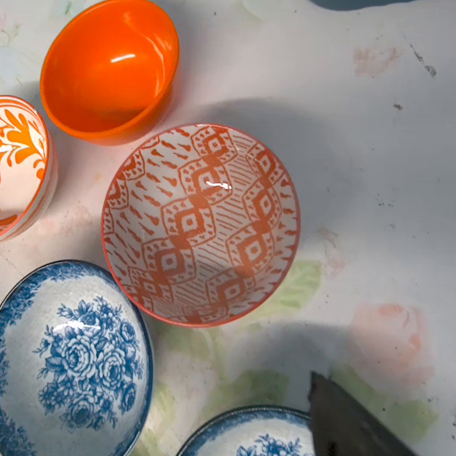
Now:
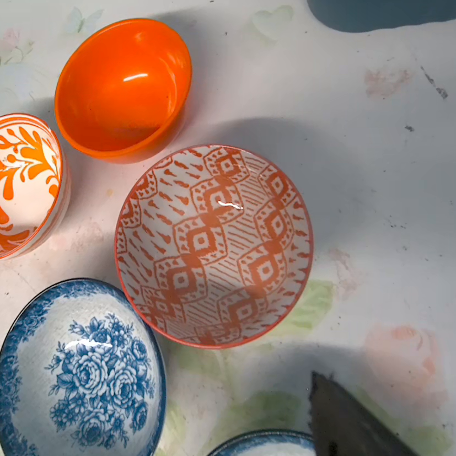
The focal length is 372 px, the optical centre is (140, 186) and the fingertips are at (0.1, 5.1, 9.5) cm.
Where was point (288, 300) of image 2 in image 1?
[275, 277]
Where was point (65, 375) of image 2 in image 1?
[53, 359]
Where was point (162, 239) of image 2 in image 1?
[151, 221]
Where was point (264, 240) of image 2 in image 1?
[252, 220]
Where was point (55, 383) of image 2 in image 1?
[44, 366]
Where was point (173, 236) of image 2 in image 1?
[162, 218]
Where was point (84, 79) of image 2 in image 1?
[70, 60]
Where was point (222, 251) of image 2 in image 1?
[211, 232]
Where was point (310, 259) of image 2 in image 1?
[297, 236]
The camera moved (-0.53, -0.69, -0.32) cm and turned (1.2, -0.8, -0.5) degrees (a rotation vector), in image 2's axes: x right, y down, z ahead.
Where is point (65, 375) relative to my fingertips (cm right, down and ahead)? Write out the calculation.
Match in image 1: (53, 359)
Lens distortion: small
With the camera's turn undone = (53, 359) rotated by (-1.2, 0.8, 0.5) degrees = (56, 367)
Parallax in x = 56 - 65 = -9 px, too small to triangulate
Depth ≈ 27.1 cm
Right of the camera ≈ -5.5 cm
Down from the camera ≈ 12.9 cm
Offset = (right, down, depth) - fingertips = (-5.5, 12.9, 27.1) - (0.1, 5.1, 9.5) = (-5.6, 7.8, 17.6) cm
Between the fingers? no
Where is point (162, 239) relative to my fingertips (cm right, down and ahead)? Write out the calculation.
Match in image 1: (151, 221)
Lens distortion: small, but non-square pixels can throw off triangulation
Depth ≈ 27.0 cm
Right of the camera ≈ 1.7 cm
Down from the camera ≈ 3.6 cm
Offset = (right, down, depth) - fingertips = (1.7, 3.6, 27.0) - (0.1, 5.1, 9.5) = (1.6, -1.5, 17.5) cm
Between the fingers? no
